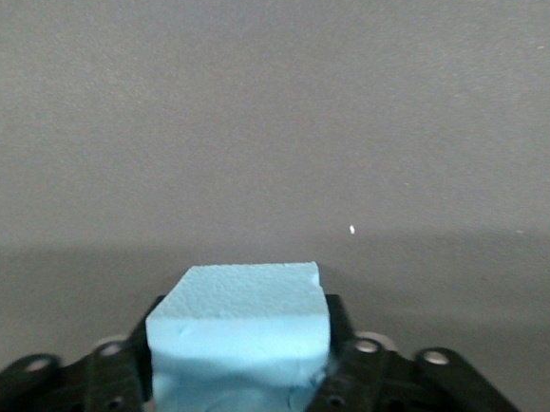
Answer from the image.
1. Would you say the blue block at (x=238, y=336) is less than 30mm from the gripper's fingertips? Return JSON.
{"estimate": false}
